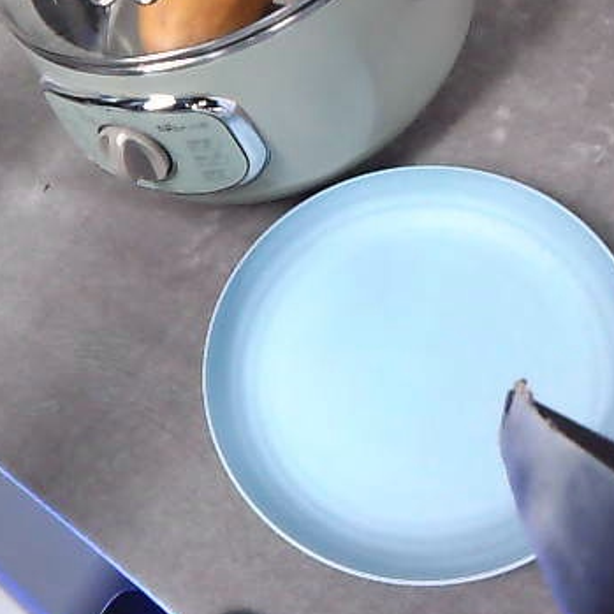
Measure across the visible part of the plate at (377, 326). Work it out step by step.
True size ≈ 19.9 cm
Edge pixels: (275, 528), (567, 211)
Size in pixels = √((567 − 275)² + (528 − 211)²) = 431 px
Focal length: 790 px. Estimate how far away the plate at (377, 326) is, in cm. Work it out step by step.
Distance from the camera = focal length × true size / size in pixels = 790 × 19.9 / 431 = 36.5 cm
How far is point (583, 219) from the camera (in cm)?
39.1
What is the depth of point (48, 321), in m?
0.472
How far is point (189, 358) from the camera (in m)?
0.430
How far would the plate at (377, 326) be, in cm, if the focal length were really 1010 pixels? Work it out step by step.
Distance from the camera = focal length × true size / size in pixels = 1010 × 19.9 / 431 = 46.6 cm
